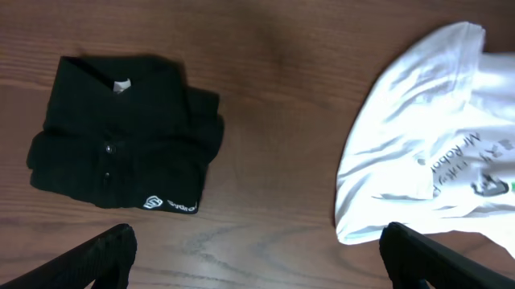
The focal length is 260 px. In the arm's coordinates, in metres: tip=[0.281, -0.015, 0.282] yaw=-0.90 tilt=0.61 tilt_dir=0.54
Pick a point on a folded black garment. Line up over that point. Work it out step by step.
Folded black garment: pixel (121, 136)
Where the gripper would land: (240, 197)
Gap right in the image ≈ -0.153 m
Gap up in the image ≈ 0.077 m
Image right, in the arm's axes = (cos(yaw), sin(yaw)) = (cos(-0.90), sin(-0.90)) = (0.622, -0.783)
Image up, in the arm's axes = (-sin(yaw), cos(yaw)) = (0.783, 0.622)
Move = gap right × image right + gap up × image up = -0.153 × (0.622, -0.783) + 0.077 × (0.783, 0.622) = (-0.035, 0.168) m
Target = tip + move = (0.281, -0.015) + (-0.035, 0.168) = (0.246, 0.153) m
Length of the move = √((-0.035)² + 0.168²) = 0.172 m
Already lined up (within 0.02 m)? 0.172 ≥ 0.02, so no
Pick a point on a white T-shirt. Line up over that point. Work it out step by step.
White T-shirt: pixel (426, 136)
Where the gripper would land: (240, 197)
Gap right in the image ≈ 0.297 m
Gap up in the image ≈ 0.098 m
Image right, in the arm's axes = (cos(yaw), sin(yaw)) = (cos(-0.90), sin(-0.90)) = (0.622, -0.783)
Image up, in the arm's axes = (-sin(yaw), cos(yaw)) = (0.783, 0.622)
Move = gap right × image right + gap up × image up = 0.297 × (0.622, -0.783) + 0.098 × (0.783, 0.622) = (0.261, -0.172) m
Target = tip + move = (0.281, -0.015) + (0.261, -0.172) = (0.542, -0.187) m
Length of the move = √(0.261² + (-0.172)²) = 0.313 m
Already lined up (within 0.02 m)? 0.313 ≥ 0.02, so no
